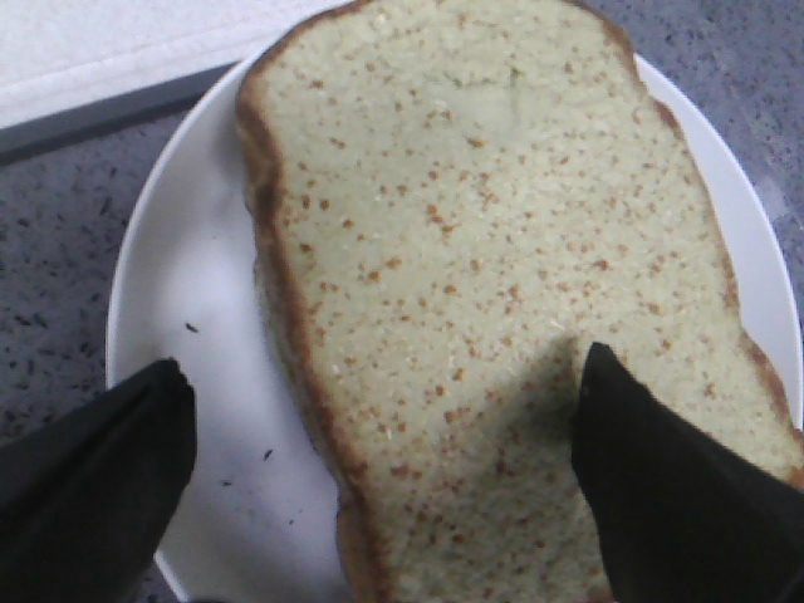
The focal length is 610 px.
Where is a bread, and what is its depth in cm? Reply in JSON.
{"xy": [479, 197], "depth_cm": 13.2}
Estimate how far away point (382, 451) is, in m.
0.12
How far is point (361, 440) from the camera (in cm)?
11.7
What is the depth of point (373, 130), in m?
0.13
